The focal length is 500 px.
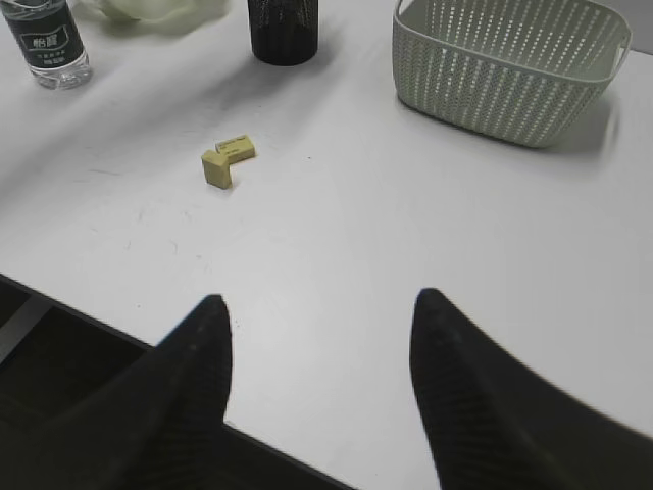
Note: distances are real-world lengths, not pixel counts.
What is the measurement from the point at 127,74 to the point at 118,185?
16.4 cm

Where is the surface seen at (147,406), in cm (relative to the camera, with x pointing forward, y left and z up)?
(7.4, 2.6, -2.6)

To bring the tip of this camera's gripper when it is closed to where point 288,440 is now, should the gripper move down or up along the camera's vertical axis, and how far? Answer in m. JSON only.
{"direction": "down", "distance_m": 0.111}

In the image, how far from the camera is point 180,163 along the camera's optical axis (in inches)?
18.43

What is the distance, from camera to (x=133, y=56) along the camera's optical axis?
22.29 inches

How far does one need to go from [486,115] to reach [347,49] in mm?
198

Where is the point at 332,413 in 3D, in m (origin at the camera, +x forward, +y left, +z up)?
(0.332, -0.002, -0.124)

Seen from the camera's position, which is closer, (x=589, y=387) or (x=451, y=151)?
(x=589, y=387)

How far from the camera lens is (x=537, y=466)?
0.194 feet

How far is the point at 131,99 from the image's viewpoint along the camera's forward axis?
52.2cm

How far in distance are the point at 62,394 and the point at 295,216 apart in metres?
0.879

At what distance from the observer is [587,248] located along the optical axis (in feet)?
1.369

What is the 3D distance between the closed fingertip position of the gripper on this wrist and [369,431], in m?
0.232

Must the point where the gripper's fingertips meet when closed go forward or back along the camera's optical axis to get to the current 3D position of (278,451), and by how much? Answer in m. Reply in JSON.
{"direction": "forward", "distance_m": 0.197}

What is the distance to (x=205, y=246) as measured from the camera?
41.2 centimetres

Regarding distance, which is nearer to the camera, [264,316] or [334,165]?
[264,316]

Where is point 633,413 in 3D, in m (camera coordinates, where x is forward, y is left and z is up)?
(0.334, -0.202, -0.124)

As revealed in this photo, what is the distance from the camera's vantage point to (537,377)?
0.274 feet

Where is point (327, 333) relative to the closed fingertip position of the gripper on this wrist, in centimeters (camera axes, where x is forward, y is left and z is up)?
(24.5, 0.0, -5.3)

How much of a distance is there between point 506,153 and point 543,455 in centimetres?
46.0

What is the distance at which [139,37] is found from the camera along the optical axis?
590 millimetres

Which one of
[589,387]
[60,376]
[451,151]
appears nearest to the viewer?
[589,387]

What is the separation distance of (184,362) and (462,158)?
432 mm

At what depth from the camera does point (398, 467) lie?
31.3 cm

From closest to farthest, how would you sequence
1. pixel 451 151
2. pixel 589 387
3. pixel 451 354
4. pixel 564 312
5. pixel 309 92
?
pixel 451 354, pixel 589 387, pixel 564 312, pixel 451 151, pixel 309 92

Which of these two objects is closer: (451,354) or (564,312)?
(451,354)

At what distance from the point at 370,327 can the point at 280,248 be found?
0.100 meters
